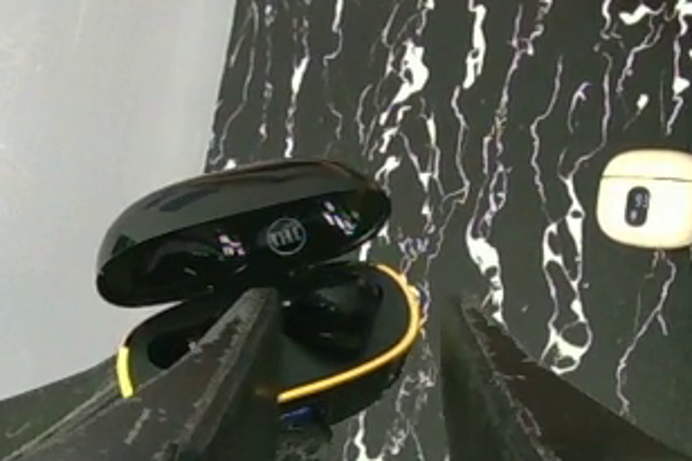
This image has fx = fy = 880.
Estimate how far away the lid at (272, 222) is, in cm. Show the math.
Real size ≈ 5.0 cm
Edge pixels: (101, 252), (389, 203)
Size in the image = √((389 − 101)² + (252 − 203)²) = 292 px
Distance from the camera = focal length × real size ÷ size in the image = 880 × 5.0 ÷ 292 = 15.1 cm
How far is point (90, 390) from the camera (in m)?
0.182
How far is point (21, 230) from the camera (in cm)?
68.8
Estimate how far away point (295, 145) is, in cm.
65.1
